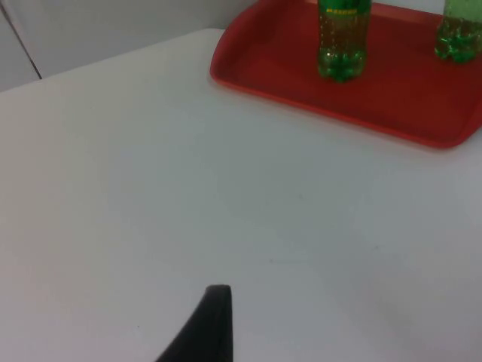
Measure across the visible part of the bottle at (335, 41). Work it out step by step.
Real size ≈ 5.8 cm
Edge pixels: (319, 41), (366, 41)
Size in the image = 366 - 319 = 47 px
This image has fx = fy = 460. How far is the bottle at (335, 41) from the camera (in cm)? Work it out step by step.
Distance from the camera = focal length · real size / size in the image = 460 · 5.8 / 47 = 56.8 cm
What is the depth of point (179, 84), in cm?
66.0
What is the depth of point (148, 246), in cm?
48.6
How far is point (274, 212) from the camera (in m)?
0.50
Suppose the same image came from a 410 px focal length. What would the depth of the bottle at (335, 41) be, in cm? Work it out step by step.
Distance from the camera = focal length · real size / size in the image = 410 · 5.8 / 47 = 50.6 cm
